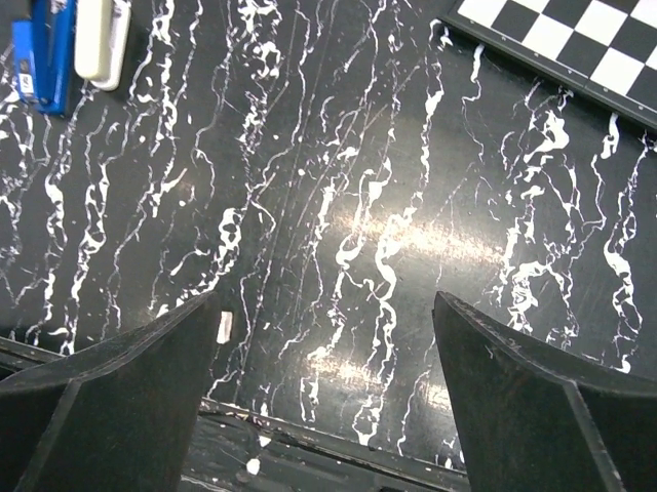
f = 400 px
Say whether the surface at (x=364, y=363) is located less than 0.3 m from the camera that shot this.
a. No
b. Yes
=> a
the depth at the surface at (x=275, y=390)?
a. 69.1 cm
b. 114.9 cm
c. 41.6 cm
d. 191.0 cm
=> c
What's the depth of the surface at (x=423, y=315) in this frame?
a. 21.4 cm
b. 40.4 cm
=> b
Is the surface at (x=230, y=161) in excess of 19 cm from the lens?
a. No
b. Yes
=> b
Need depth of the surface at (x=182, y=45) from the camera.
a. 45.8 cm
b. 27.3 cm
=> a
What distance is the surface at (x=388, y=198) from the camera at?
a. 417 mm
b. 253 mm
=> a
